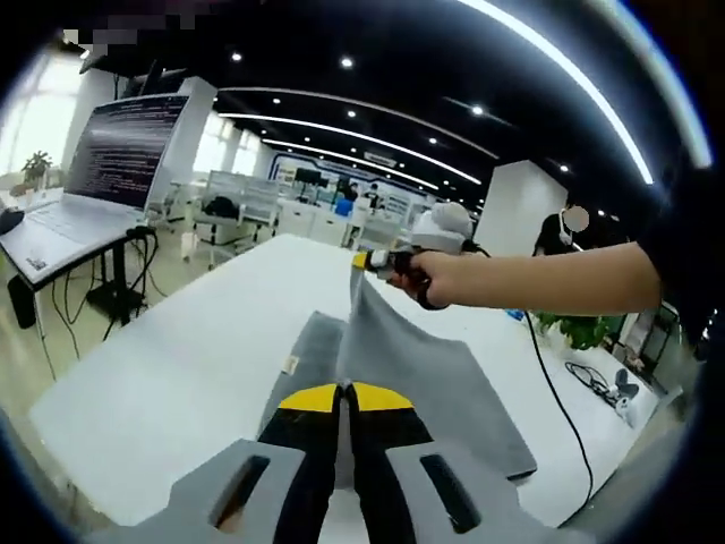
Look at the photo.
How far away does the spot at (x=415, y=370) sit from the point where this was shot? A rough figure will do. About 39 centimeters.
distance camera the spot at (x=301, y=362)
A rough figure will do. About 33 centimeters.
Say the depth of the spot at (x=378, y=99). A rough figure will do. About 309 centimeters.
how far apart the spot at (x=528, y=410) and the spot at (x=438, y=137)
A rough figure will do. About 471 centimeters.
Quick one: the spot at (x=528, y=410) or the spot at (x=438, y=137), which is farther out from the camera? The spot at (x=438, y=137).
